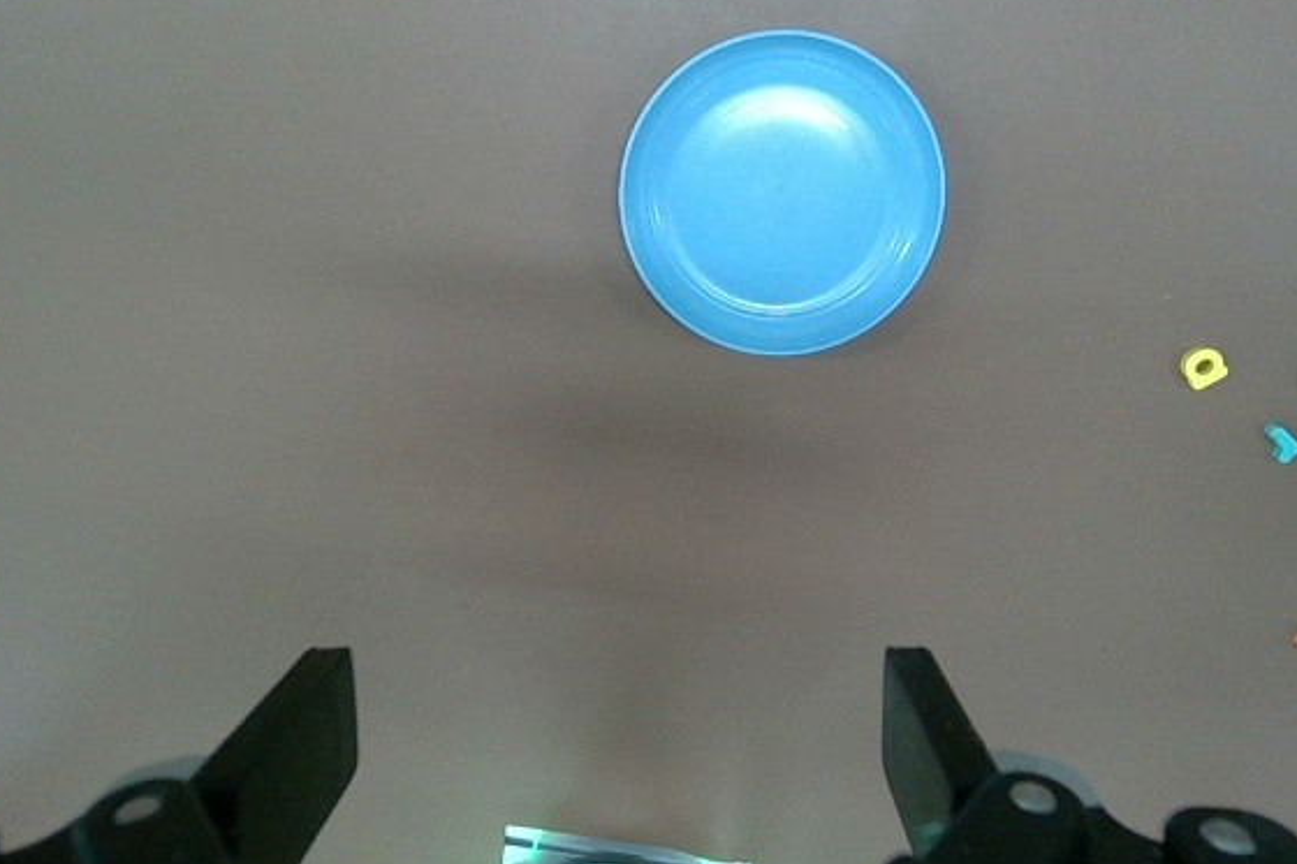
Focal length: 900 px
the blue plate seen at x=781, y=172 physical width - 0.195 metres
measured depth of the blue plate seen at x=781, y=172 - 0.560 metres
